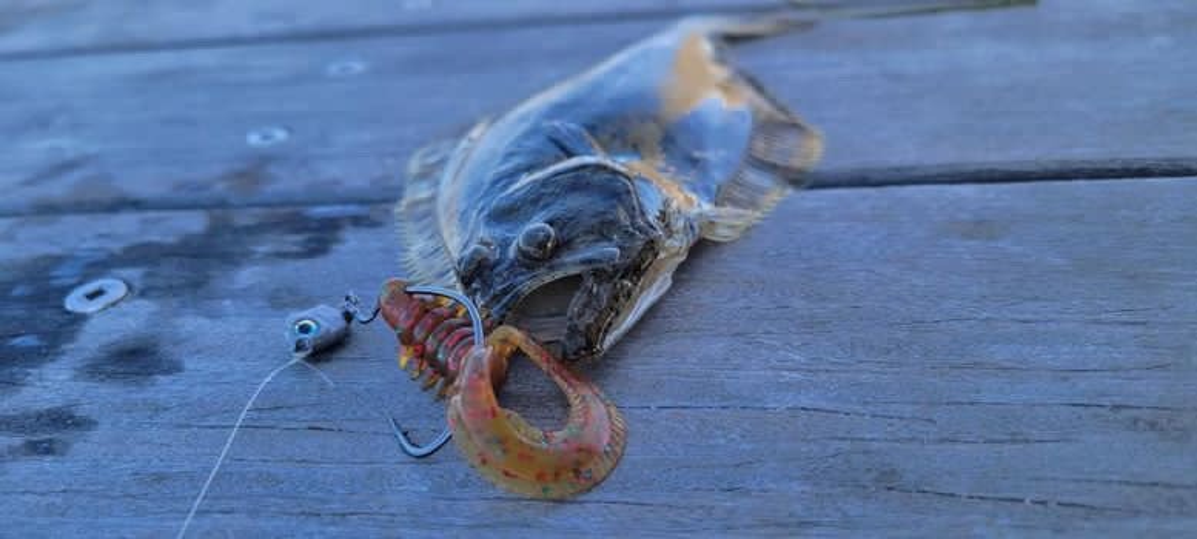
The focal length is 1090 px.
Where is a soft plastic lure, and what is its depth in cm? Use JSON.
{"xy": [484, 413], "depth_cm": 18.0}
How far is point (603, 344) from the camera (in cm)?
21.0
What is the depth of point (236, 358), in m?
0.219
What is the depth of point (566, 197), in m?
0.226
